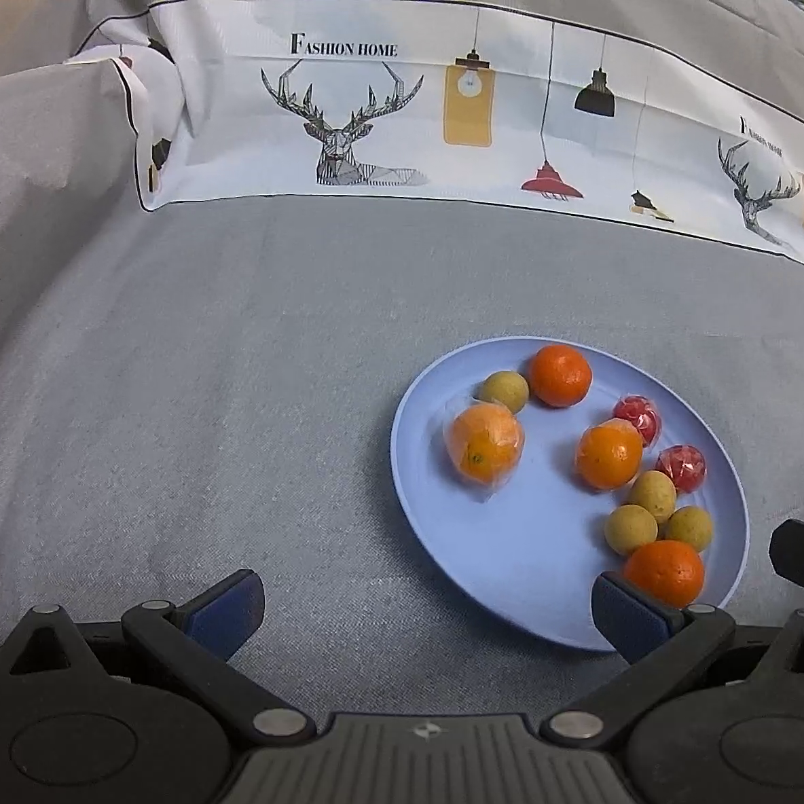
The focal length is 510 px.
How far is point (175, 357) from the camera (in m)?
0.293
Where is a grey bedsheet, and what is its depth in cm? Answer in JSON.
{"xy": [142, 406], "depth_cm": 26.4}
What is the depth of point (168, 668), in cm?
7.0
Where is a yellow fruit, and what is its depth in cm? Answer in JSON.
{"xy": [629, 528], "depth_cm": 23.4}
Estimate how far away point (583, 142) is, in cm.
55.6
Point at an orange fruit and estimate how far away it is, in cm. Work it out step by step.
Pixel: (561, 375)
Endpoints: (560, 344), (560, 407)
Apparent span = 407 - 344 = 63 px
Physical span ≈ 3.9 cm
Distance from the camera = focal length * physical span / apparent span = 510 * 3.9 / 63 = 31.6 cm
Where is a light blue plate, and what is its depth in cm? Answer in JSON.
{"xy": [527, 550], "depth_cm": 24.1}
